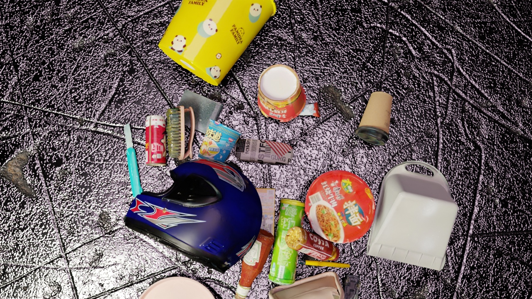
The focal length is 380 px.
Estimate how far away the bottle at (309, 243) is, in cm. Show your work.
Edges: (286, 234), (339, 255)
True span parallel to the image plane ≈ 14.7 cm
Apparent span = √((339 − 286)² + (255 − 234)²) = 57 px
Distance from the camera = focal length × true span / apparent span = 380 × 14.7 / 57 = 98.0 cm
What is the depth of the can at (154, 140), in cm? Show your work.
Edges: (156, 115), (156, 165)
True span parallel to the image plane ≈ 13.7 cm
Apparent span = 165 − 115 = 50 px
Distance from the camera = focal length × true span / apparent span = 380 × 13.7 / 50 = 104.1 cm
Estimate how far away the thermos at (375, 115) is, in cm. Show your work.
Edges: (389, 94), (368, 142)
True span parallel to the image plane ≈ 14.7 cm
Apparent span = √((389 − 368)² + (142 − 94)²) = 52 px
Distance from the camera = focal length × true span / apparent span = 380 × 14.7 / 52 = 107.4 cm
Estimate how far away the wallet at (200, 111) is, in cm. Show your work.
Edges: (178, 103), (217, 119)
True span parallel to the image plane ≈ 11.7 cm
Apparent span = √((217 − 178)² + (119 − 103)²) = 42 px
Distance from the camera = focal length × true span / apparent span = 380 × 11.7 / 42 = 105.9 cm
